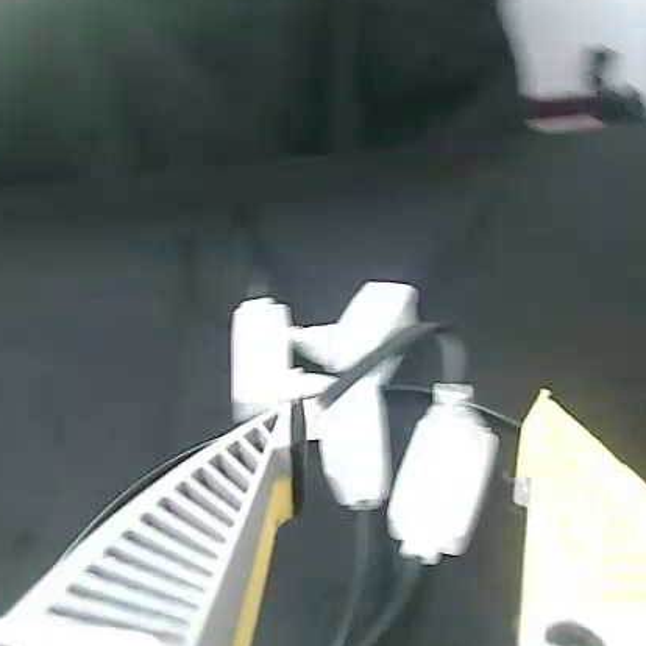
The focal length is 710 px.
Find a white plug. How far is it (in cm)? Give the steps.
Location: (440, 482)
Opposite edges: (416, 556), (469, 406)
Apparent span = sqrt((469 - 416)^2 + (556 - 406)^2) = 159 px
Real span ≈ 5.9 cm
Depth = focal length * real span / apparent span = 710 * 5.9 / 159 = 26.3 cm
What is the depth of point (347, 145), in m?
0.45
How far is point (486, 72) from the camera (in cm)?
48.2
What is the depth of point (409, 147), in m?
0.43
